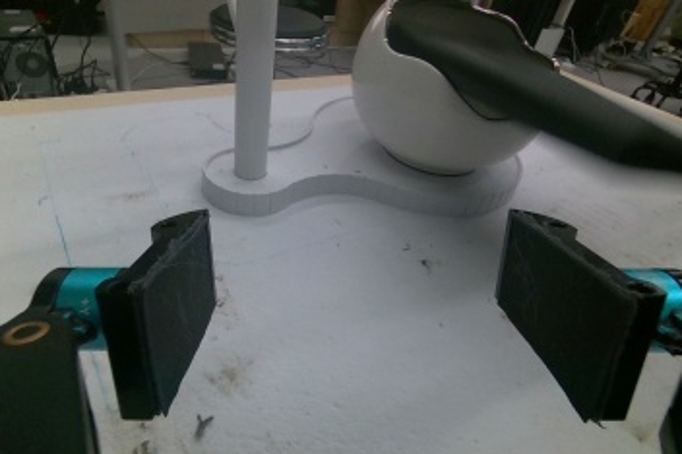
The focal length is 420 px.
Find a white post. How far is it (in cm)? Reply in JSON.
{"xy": [254, 24], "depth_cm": 20.7}
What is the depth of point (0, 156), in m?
0.265
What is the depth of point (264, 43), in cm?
21.4
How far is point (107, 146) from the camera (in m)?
0.291
